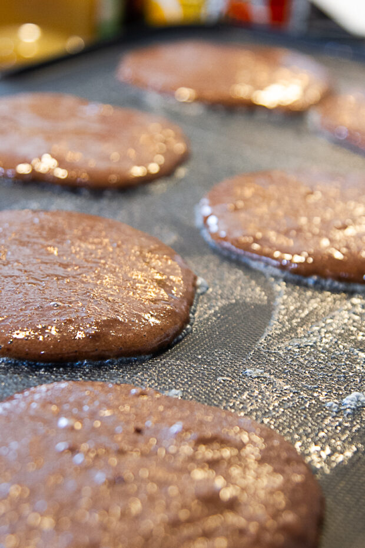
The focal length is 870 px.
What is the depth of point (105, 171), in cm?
30.5
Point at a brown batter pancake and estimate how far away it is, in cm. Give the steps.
Pixel: (227, 74)
Opposite edges: (121, 63), (328, 83)
Size in pixels = sqrt((328 - 121)^2 + (83 - 63)^2) = 208 px
True size ≈ 9.0 cm
Depth = focal length * true size / size in pixels = 870 * 9.0 / 208 = 37.6 cm
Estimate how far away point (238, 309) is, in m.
0.268
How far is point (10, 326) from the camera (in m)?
0.247
